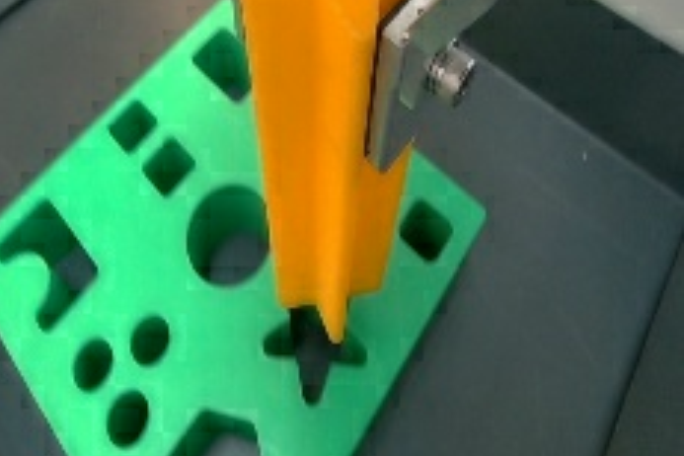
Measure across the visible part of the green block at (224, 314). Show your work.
Actual span ≈ 22.7 cm
Endpoints: (47, 172), (366, 427)
Span in the image = √((366 - 47)² + (427 - 172)²) = 408 px
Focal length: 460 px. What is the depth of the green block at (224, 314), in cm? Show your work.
Distance = focal length × actual span / span in the image = 460 × 22.7 / 408 = 25.6 cm
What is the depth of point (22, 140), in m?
0.37
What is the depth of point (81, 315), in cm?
25.6
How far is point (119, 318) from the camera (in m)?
0.25
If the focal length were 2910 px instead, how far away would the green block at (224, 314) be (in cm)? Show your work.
Distance = focal length × actual span / span in the image = 2910 × 22.7 / 408 = 161.9 cm
